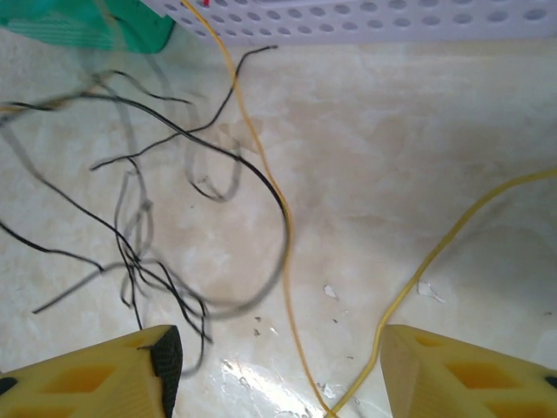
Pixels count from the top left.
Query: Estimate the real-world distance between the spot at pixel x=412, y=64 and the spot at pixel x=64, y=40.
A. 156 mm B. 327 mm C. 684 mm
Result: B
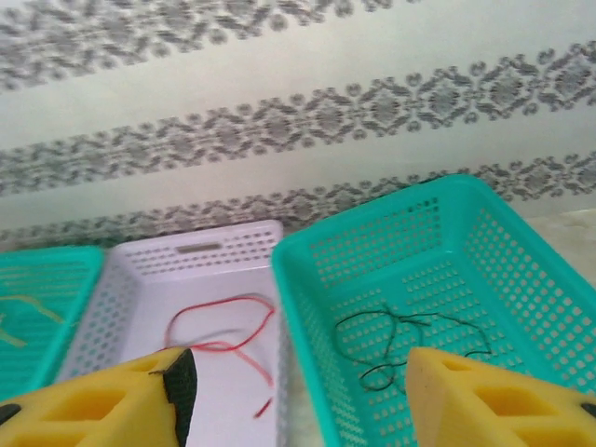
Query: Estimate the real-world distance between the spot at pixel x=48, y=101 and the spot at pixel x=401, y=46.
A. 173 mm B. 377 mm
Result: B
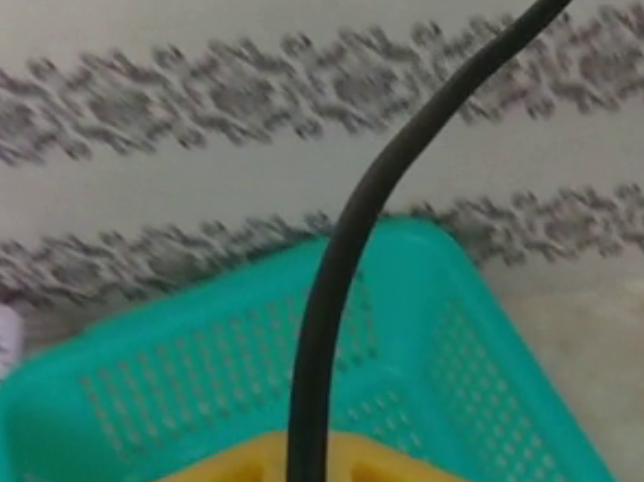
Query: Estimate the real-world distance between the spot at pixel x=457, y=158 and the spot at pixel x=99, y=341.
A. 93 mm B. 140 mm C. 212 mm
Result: C
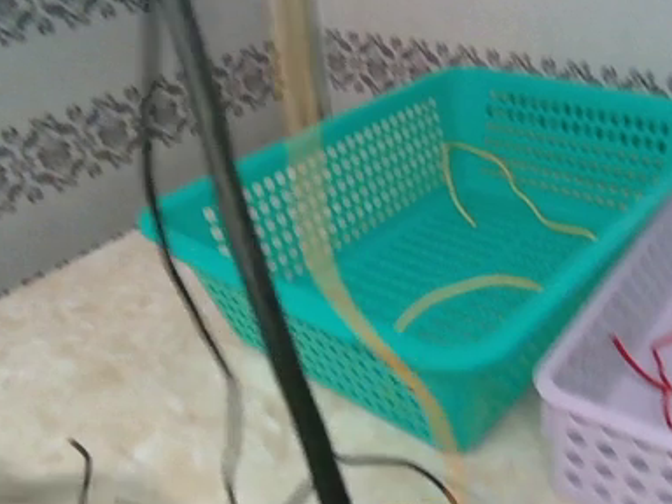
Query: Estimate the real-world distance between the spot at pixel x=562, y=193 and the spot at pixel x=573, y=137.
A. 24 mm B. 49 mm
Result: B
